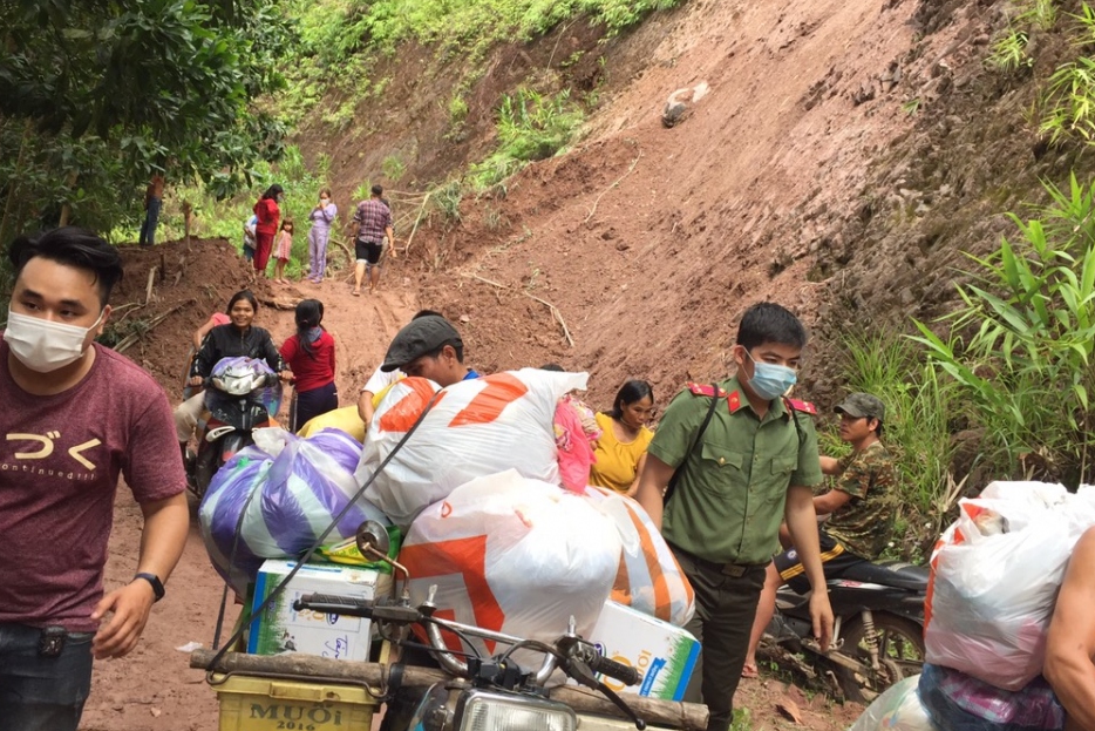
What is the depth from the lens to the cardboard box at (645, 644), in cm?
322.3
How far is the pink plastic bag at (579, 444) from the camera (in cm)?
387.5
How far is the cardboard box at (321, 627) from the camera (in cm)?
327.3
